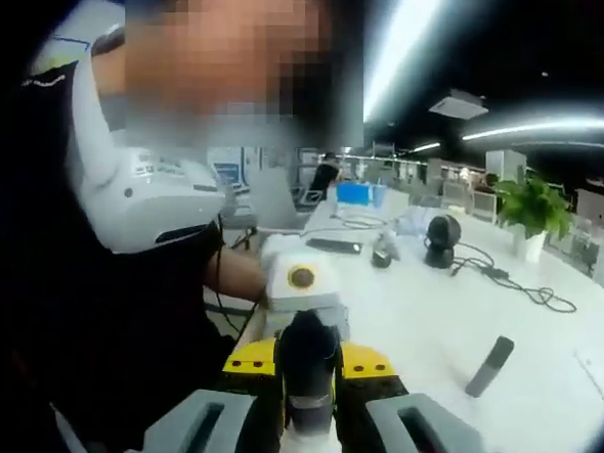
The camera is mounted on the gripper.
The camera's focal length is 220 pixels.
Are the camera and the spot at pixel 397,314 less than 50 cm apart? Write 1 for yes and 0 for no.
1

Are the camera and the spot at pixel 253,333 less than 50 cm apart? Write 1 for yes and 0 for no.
1

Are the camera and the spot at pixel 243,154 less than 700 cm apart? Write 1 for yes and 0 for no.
1

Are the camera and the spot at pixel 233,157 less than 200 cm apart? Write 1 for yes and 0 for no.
0

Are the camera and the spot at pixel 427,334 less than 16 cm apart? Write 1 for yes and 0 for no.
0

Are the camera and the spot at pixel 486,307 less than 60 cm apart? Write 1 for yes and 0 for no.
1

